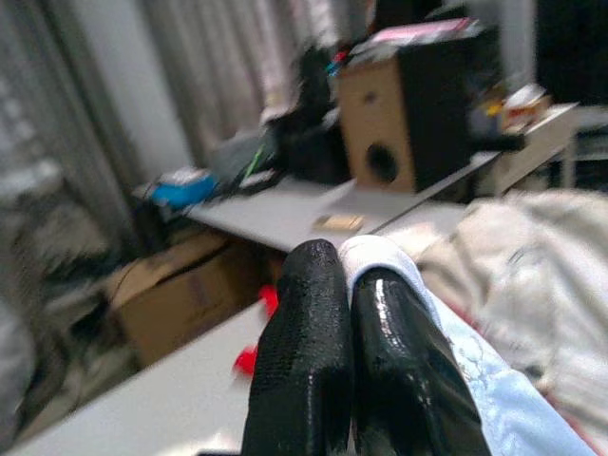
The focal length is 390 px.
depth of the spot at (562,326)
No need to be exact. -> 15 in.
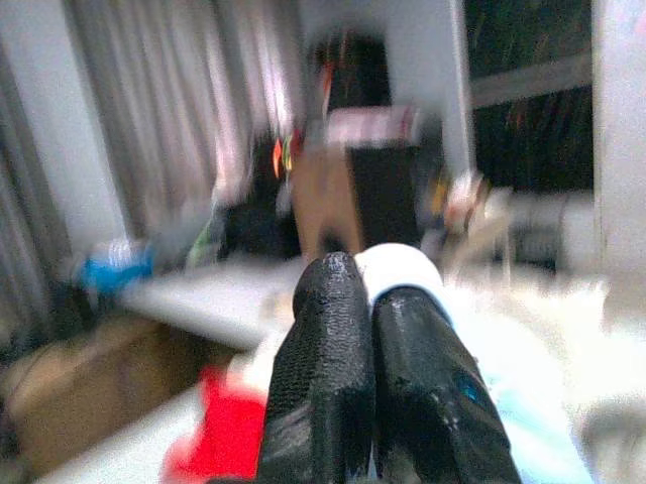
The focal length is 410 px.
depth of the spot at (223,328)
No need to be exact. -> 32 in.
